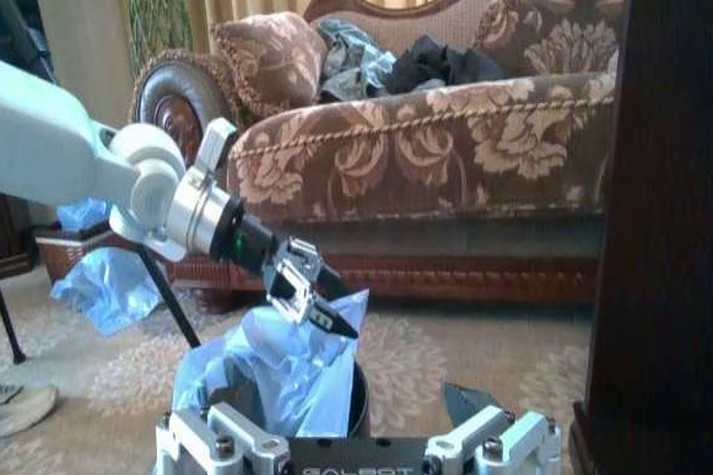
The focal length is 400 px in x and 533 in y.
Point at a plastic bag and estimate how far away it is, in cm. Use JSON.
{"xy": [108, 285], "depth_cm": 145.8}
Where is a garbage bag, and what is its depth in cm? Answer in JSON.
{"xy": [297, 365], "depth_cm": 53.0}
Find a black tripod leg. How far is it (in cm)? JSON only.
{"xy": [19, 359], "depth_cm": 121.9}
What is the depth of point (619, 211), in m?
0.585
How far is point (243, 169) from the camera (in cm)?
108.2
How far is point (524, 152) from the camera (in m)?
0.856
